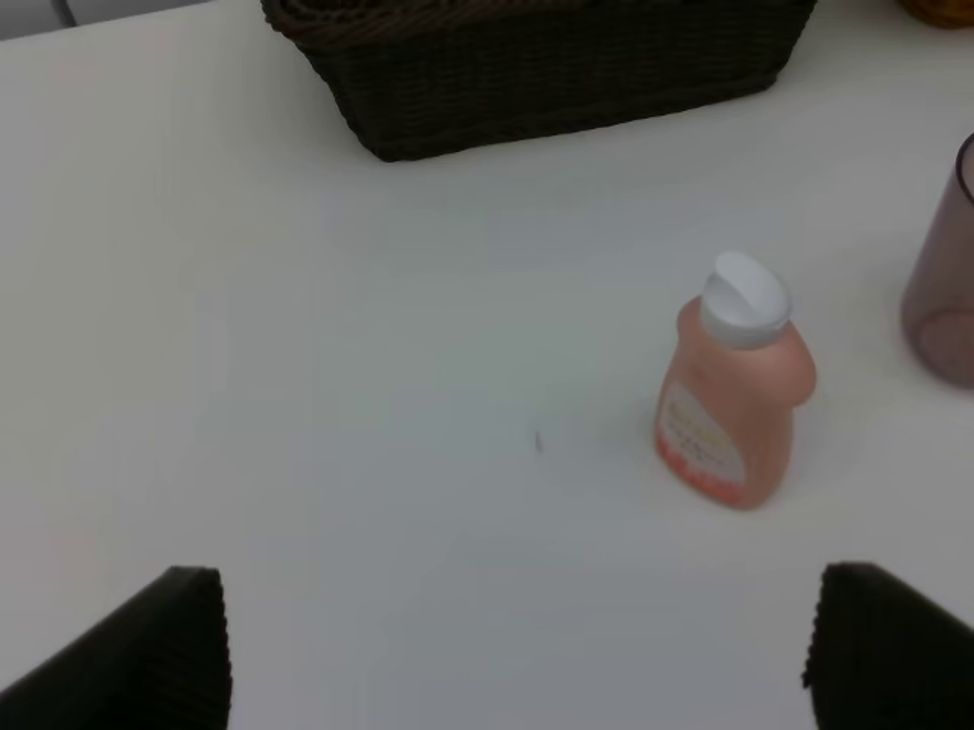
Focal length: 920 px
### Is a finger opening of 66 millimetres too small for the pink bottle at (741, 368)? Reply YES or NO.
NO

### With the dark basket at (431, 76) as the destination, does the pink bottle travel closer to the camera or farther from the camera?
farther

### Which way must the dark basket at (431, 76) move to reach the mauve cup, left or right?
right

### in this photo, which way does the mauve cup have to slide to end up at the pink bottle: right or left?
left

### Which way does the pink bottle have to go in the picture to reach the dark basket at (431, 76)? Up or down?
up

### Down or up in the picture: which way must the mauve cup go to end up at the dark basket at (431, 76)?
up

